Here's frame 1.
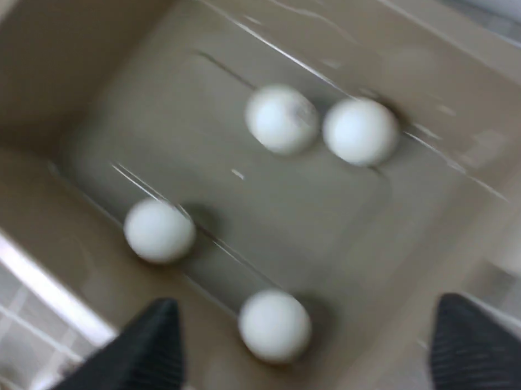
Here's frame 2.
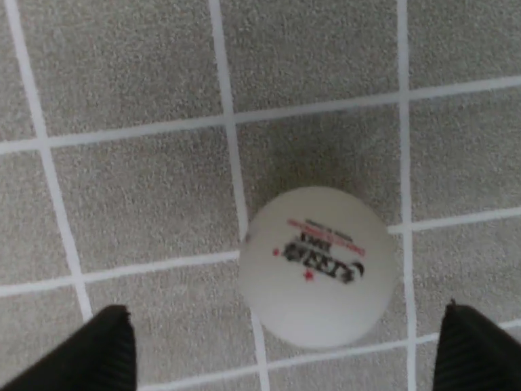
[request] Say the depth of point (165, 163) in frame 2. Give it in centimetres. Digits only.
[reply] 16.4
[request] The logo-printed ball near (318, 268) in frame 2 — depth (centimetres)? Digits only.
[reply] 14.4
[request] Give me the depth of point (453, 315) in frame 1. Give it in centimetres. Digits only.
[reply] 10.1
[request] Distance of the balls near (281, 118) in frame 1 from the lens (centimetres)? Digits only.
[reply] 30.9
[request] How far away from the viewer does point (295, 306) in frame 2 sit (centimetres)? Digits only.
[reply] 14.4
